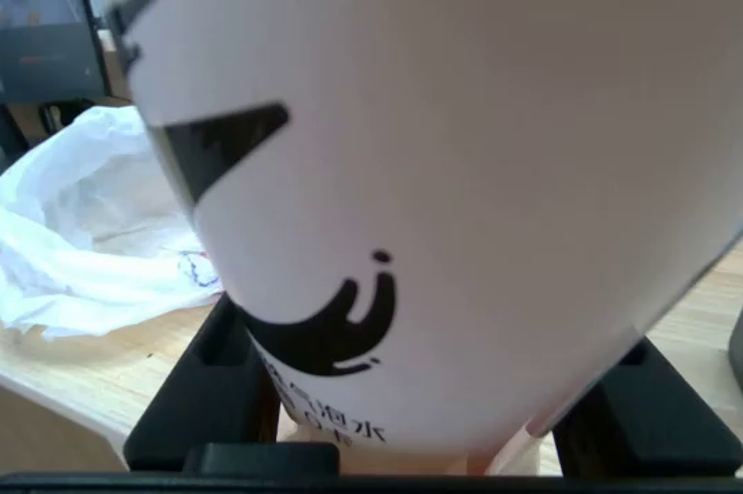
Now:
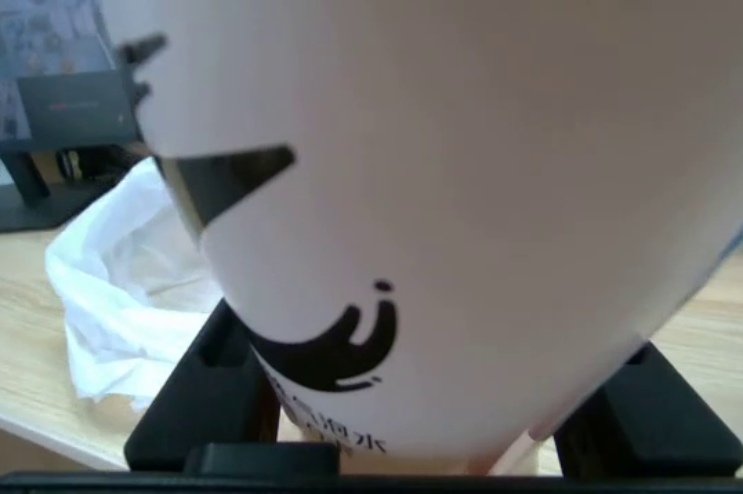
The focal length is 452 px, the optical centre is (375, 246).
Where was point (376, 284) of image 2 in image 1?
moved
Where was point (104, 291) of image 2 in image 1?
[37, 233]
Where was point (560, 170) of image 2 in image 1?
out of view
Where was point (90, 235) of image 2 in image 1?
[26, 179]
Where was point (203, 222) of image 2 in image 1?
on the gripper
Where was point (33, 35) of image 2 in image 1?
out of view
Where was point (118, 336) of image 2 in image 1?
[44, 274]
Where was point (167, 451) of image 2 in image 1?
on the gripper
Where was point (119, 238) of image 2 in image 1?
[63, 185]
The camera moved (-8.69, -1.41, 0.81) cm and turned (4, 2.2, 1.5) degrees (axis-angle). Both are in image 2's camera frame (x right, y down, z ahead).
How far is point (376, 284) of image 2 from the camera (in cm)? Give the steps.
Same point in image 1: it moved, so can't triangulate
Depth by eye ≈ 5.2 cm
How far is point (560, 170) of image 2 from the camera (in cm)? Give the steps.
Same point in image 1: out of view, so can't triangulate
Depth by eye ≈ 4.3 cm
